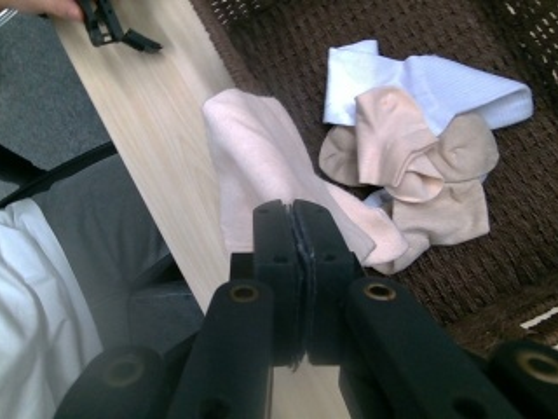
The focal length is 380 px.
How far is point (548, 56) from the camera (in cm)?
34.8
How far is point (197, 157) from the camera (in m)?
0.420
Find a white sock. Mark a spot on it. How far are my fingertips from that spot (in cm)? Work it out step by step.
Where the fingertips would meet: pixel (283, 231), depth ~ 11.2 cm
White sock: pixel (428, 82), depth ~ 35.6 cm
Forward = object depth - fingertip depth = 35.6 - 11.2 = 24.4 cm
Right of the fingertips ~ 15.6 cm
Down from the fingertips ~ -12.6 cm
Total distance = sqrt(forward**2 + right**2 + down**2) = sqrt(24.4**2 + 15.6**2 + (-12.6)**2) = 31.6 cm
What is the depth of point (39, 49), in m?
1.267
